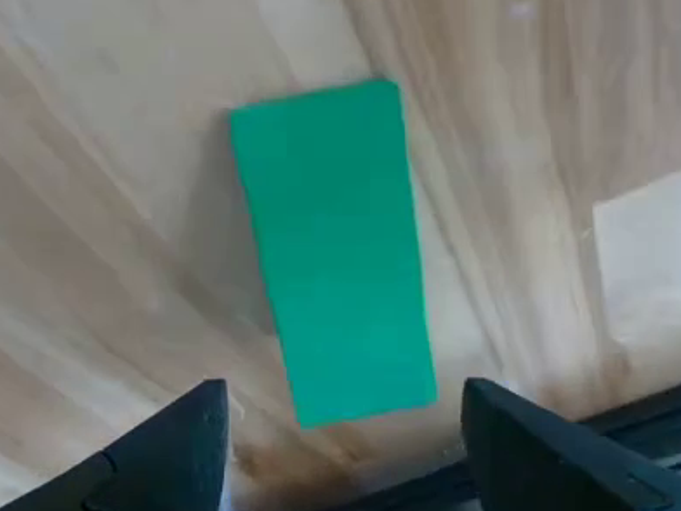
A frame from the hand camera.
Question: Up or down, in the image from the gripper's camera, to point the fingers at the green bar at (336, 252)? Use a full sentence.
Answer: In this camera frame, the fingers aim at the green bar at (336, 252) once they move up.

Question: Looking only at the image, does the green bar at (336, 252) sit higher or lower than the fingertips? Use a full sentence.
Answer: The green bar at (336, 252) is higher in the image.

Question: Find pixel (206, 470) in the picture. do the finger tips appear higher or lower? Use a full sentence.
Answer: The finger tips are higher in the picture.

